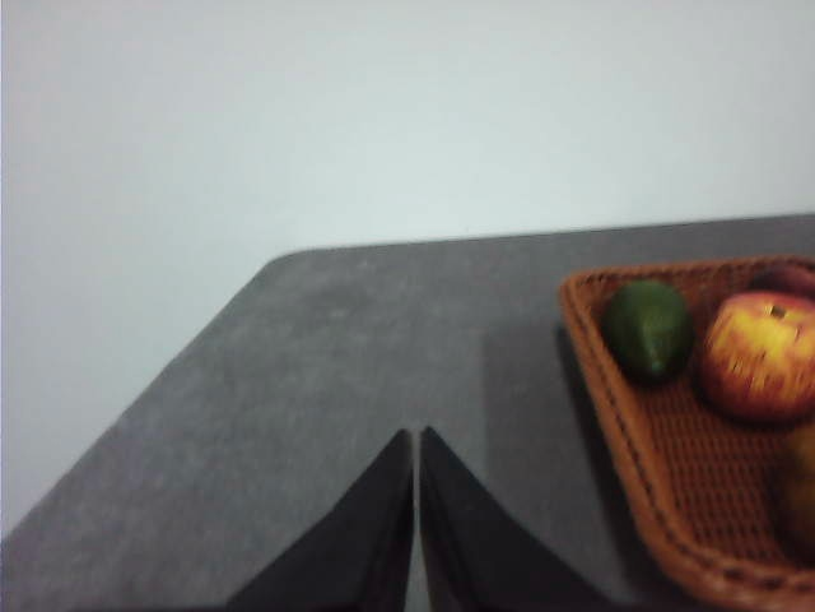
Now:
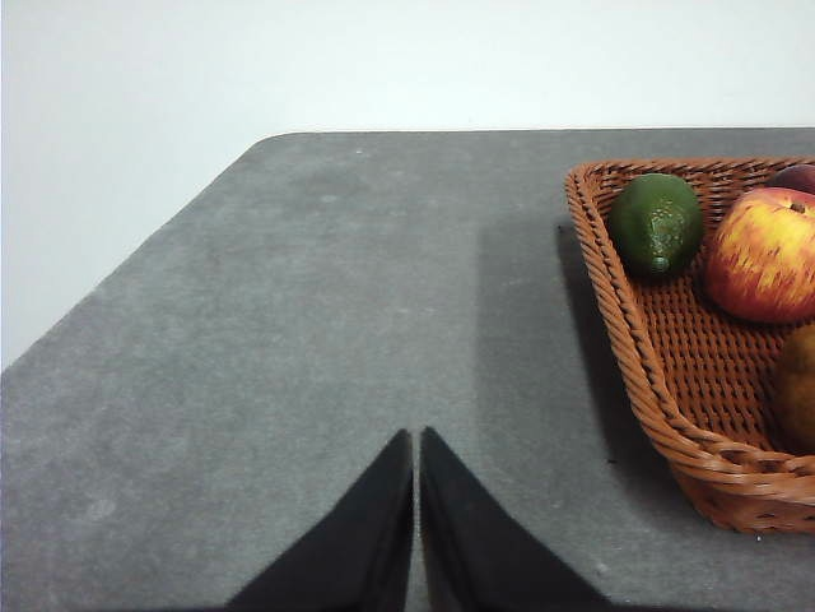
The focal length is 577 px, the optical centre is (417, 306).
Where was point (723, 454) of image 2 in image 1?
[726, 574]
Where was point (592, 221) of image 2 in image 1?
[586, 331]
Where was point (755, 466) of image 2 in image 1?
[758, 585]
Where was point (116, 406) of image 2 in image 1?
[138, 541]
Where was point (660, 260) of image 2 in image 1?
[655, 365]
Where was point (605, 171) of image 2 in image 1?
[595, 279]
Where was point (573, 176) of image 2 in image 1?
[565, 287]
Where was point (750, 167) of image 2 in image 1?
[733, 268]
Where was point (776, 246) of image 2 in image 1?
[762, 350]
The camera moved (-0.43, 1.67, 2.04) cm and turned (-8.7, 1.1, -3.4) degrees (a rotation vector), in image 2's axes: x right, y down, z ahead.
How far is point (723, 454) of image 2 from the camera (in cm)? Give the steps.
Match in image 1: (726, 574)
Lens distortion: small
With the camera's turn undone = (726, 574) rotated by (8.7, -1.1, 3.4) degrees = (682, 488)
Disparity in x = 682 - 723 = -41 px
Pixels from centre = 682 - 417 = 265 px
Depth = (focal length × move right - pixels from centre × move ahead) / disparity = (577 × (-0.43) - 265 × 2.04) / (-41) = (-248.11 - 540.6) / (-41) = -788.71 / (-41) = 19.2 cm
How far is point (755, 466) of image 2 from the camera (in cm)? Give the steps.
Match in image 1: (758, 585)
Lens distortion: small
With the camera's turn undone = (758, 585) rotated by (8.7, -1.1, 3.4) degrees = (710, 499)
Disparity in x = 710 - 755 = -45 px
Pixels from centre = 710 - 417 = 293 px
Depth = (focal length × move right - pixels from centre × move ahead) / disparity = (577 × (-0.43) - 293 × 2.04) / (-45) = (-248.11 - 597.72) / (-45) = -845.83 / (-45) = 18.8 cm
